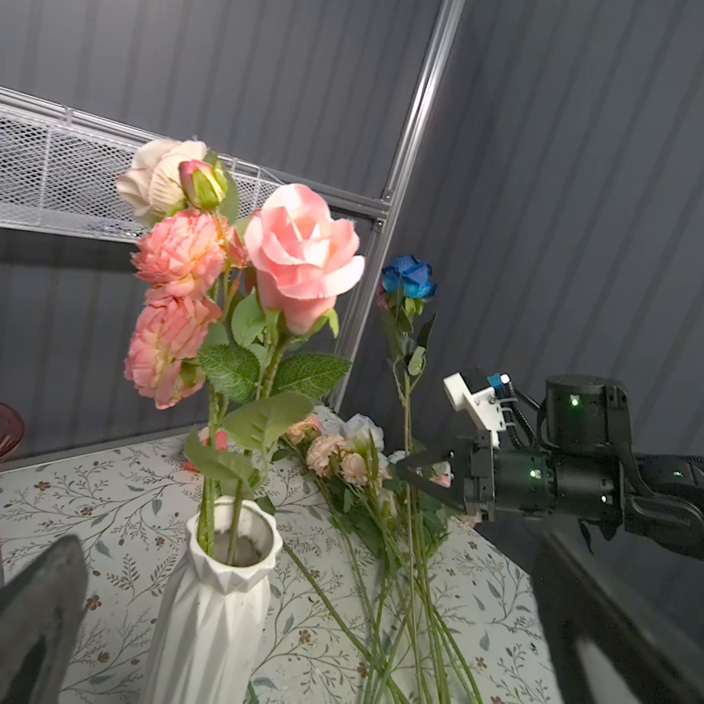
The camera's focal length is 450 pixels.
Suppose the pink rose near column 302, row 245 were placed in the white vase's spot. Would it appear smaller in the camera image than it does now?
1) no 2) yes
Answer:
2) yes
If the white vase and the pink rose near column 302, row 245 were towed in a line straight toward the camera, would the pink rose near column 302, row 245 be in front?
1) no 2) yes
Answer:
2) yes
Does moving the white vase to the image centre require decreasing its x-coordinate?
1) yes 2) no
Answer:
2) no
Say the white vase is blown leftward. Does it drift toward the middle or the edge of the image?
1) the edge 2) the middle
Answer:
1) the edge
